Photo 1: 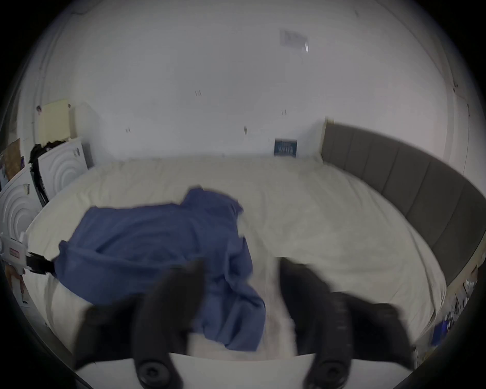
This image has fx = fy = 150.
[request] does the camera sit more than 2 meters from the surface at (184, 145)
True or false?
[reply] false
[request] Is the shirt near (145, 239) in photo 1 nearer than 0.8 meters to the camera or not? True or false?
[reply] true
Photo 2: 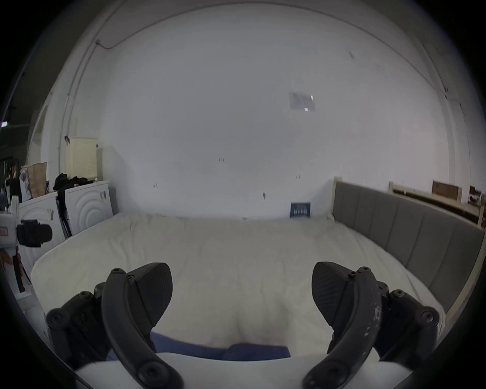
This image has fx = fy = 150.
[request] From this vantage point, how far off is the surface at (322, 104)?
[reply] Depth: 0.983 meters.
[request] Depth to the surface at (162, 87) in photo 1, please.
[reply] Looks like 0.769 meters.
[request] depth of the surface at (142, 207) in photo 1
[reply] Roughly 0.429 meters from the viewpoint.
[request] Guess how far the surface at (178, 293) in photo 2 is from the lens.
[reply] Looks like 0.387 meters.
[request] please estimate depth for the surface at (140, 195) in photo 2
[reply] Around 1.216 meters.
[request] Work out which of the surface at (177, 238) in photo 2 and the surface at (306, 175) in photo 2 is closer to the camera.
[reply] The surface at (177, 238) in photo 2 is closer.
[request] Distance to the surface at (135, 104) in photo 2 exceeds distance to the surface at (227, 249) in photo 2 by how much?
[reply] Around 0.364 meters, I think.
